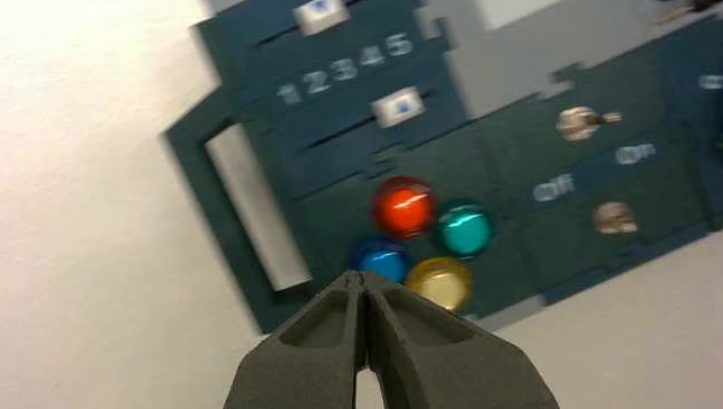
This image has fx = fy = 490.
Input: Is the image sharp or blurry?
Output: It is somewhat blurry, especially on the panel.
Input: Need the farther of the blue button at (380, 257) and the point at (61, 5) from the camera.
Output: My answer is the point at (61, 5).
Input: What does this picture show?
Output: A dark control panel with coloured round buttons, sliders, toggle switches and a pale bar lies on a light surface, with dark gripper fingers at the bottom edge.
